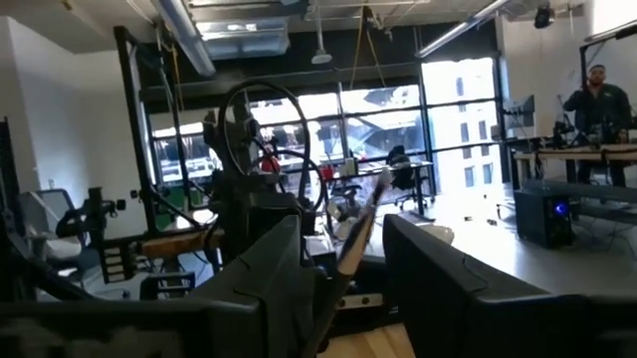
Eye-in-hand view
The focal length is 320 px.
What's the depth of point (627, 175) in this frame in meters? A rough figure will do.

approx. 2.6 m

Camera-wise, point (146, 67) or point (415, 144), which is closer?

point (146, 67)

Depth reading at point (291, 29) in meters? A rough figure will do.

approx. 4.4 m

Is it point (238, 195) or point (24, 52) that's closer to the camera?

point (238, 195)

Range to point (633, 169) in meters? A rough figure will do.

approx. 2.5 m

